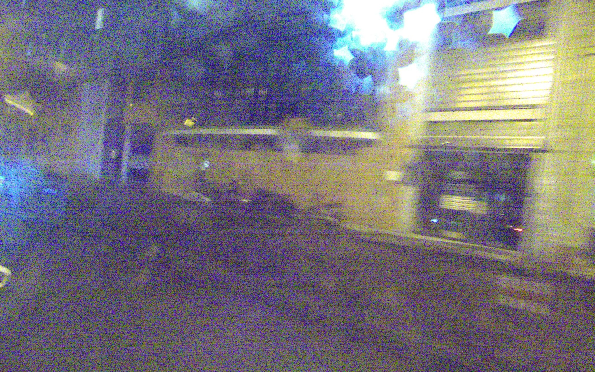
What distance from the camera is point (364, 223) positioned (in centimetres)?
1073

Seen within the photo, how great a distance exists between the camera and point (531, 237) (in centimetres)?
820

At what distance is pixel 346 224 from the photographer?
11.0m

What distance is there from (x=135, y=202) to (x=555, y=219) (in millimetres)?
13448

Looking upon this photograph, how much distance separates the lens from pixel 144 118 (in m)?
18.5

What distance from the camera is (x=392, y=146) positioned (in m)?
10.3

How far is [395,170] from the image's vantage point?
33.6 ft

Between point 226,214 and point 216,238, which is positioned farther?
point 226,214

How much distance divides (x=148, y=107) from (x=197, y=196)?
26.1ft

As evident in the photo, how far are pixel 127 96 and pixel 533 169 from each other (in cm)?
2152

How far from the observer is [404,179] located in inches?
396

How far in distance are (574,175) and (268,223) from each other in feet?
28.0

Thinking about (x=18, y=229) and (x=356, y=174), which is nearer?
(x=18, y=229)

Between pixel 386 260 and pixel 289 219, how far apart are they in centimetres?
531

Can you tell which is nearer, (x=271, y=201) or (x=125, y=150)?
(x=271, y=201)

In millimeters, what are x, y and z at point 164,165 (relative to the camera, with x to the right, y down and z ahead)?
(-7569, -1567, 17226)

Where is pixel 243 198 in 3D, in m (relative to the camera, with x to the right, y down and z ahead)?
(-2.38, 0.19, 13.07)

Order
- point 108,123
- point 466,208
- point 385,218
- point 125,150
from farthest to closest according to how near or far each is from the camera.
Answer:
point 108,123, point 125,150, point 385,218, point 466,208

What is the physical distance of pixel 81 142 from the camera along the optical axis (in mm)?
23997

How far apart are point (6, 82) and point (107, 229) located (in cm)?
2311

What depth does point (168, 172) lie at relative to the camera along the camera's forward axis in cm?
1698

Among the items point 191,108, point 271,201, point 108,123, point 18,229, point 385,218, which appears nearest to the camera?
point 18,229

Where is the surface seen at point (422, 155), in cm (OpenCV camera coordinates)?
(390, -119, 965)
